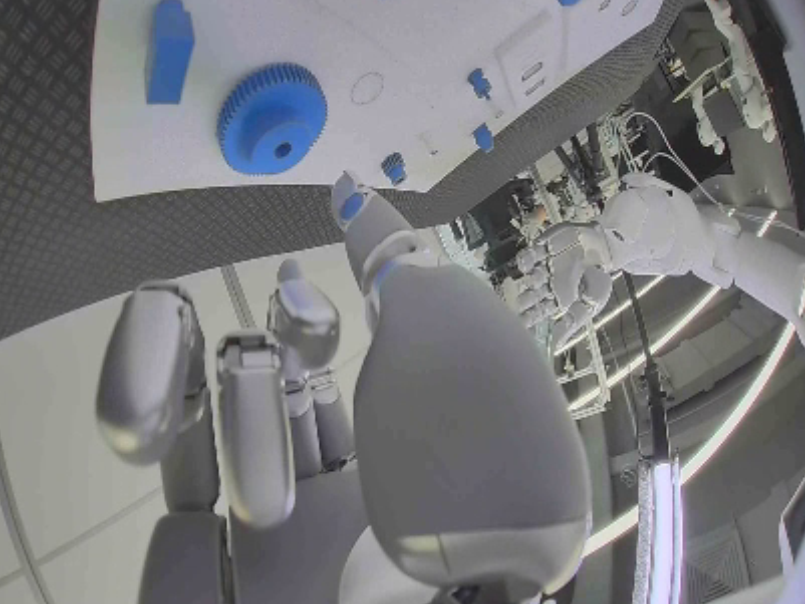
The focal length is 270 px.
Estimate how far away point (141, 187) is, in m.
0.12
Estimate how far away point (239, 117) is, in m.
0.11
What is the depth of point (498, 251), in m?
1.86
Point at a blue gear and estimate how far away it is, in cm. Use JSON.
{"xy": [274, 119], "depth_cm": 11.3}
